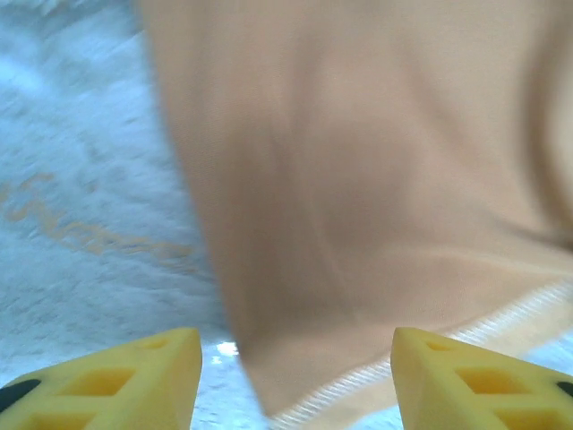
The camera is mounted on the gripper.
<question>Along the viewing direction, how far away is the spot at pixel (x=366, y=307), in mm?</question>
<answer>127 mm</answer>
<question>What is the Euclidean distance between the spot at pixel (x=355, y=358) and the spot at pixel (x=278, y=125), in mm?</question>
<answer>88 mm</answer>
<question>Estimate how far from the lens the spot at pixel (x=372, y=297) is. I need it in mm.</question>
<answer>127 mm</answer>
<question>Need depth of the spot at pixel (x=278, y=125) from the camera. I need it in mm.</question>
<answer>116 mm</answer>
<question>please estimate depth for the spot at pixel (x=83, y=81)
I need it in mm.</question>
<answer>108 mm</answer>
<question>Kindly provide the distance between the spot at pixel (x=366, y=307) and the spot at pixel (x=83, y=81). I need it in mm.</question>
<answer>120 mm</answer>
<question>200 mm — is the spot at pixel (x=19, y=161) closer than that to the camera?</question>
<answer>yes</answer>
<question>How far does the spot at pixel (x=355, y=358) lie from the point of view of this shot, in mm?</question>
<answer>129 mm</answer>
